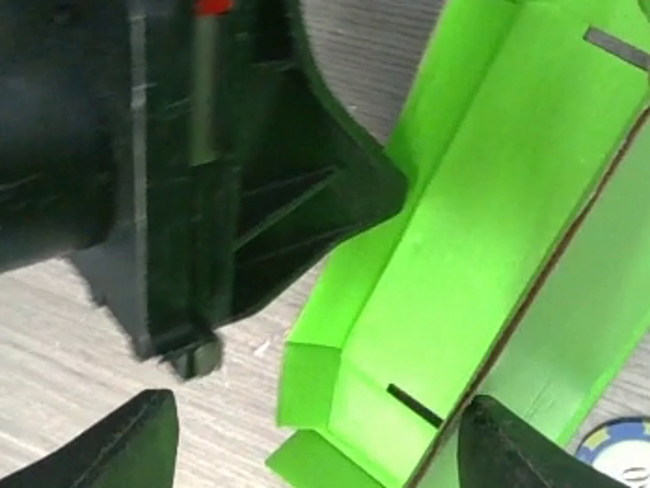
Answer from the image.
1. how far away is the point at (373, 401) from the camera in this shot
That's 10.6 inches.
2. i need the depth for the point at (218, 142)
Somewhere near 5.9 inches.
3. How much distance lies between the point at (218, 142) and the point at (438, 94), point to point?
About 4.1 inches.
4. I need to know: is the point at (319, 148) nearer the camera than the point at (375, 295) is? Yes or no?
yes
5. Which object lies further away from the lens, the point at (17, 45) or the point at (438, 94)?
Probably the point at (438, 94).
6. In three-dimensional space, how far apart are the point at (254, 40) and the point at (373, 401)?
5.8 inches or so.
7. Please tell me the depth of the point at (254, 40) as seen from the camera.
Its depth is about 6.3 inches.
